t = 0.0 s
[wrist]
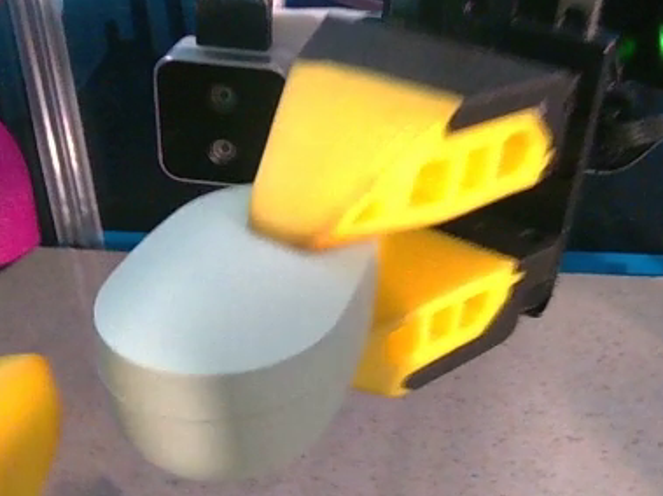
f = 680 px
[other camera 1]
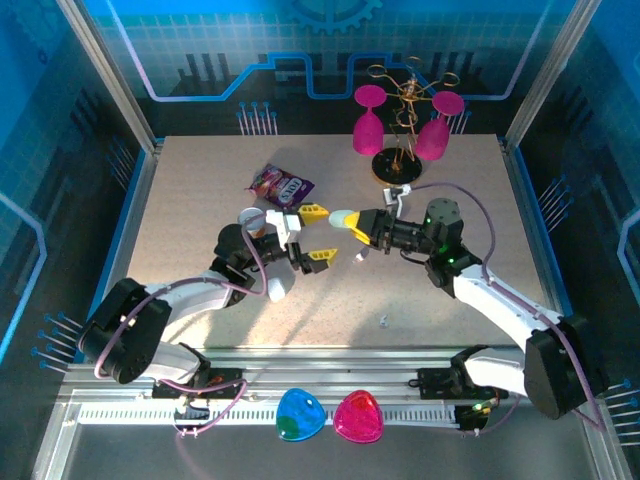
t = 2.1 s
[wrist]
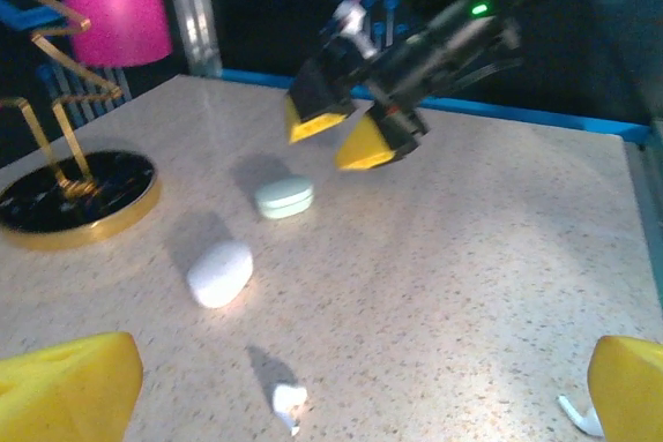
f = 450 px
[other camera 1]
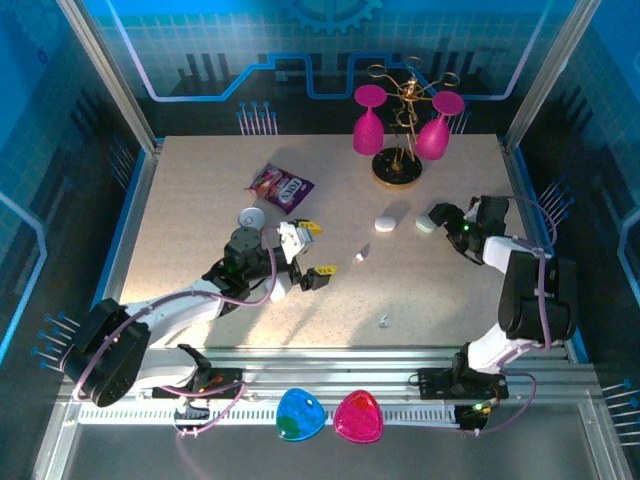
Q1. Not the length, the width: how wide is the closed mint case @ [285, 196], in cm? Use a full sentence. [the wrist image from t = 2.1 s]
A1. The span of the closed mint case @ [285, 196] from edge to edge is 3.7 cm.

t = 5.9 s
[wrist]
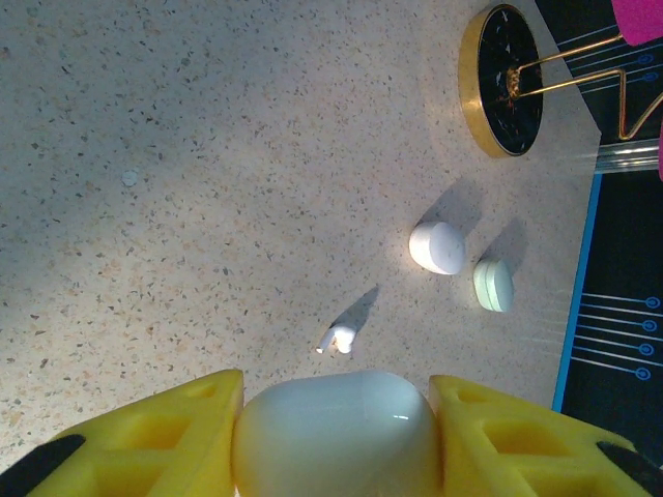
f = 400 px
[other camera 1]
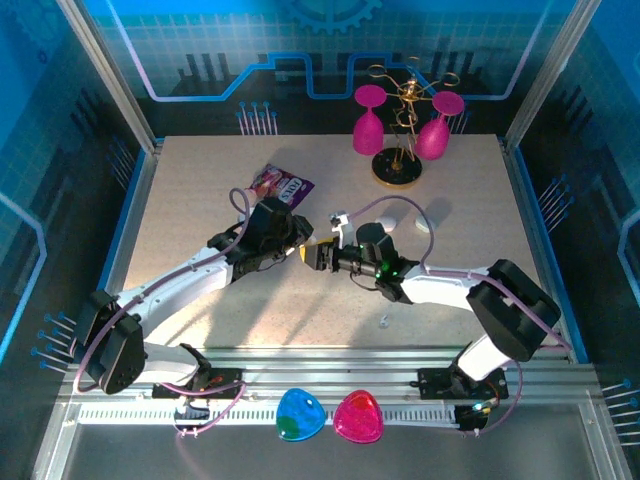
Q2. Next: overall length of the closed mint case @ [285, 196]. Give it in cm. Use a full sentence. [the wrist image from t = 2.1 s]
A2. The real-world length of the closed mint case @ [285, 196] comes to approximately 5.6 cm.

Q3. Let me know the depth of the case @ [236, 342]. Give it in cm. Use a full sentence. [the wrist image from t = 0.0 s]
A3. From the look of it, the case @ [236, 342] is 9.5 cm from the camera.

